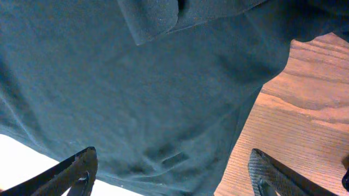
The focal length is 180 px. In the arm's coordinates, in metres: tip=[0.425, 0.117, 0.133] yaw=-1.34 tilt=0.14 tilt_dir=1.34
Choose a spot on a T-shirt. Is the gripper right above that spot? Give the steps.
T-shirt: at (136, 93)
Going straight down, the gripper lands at: (187, 84)
Offset right in the picture ≈ -0.068 m
Offset up in the picture ≈ -0.016 m
Picture right, in the arm's axes = (cos(yaw), sin(yaw)) = (cos(-1.34), sin(-1.34)) = (0.229, -0.973)
Picture up, in the arm's axes = (-sin(yaw), cos(yaw)) = (0.973, 0.229)
Move = offset right * picture right + offset up * picture up = -0.068 * (0.229, -0.973) + (-0.016) * (0.973, 0.229) = (-0.031, 0.062) m
Goal = tip + move = (0.425, 0.117) + (-0.031, 0.062) = (0.394, 0.179) m
Distance to move = sqrt((-0.031)^2 + 0.062^2) = 0.069 m
Lined up (within 0.02 m)? 0.069 >= 0.02, so no
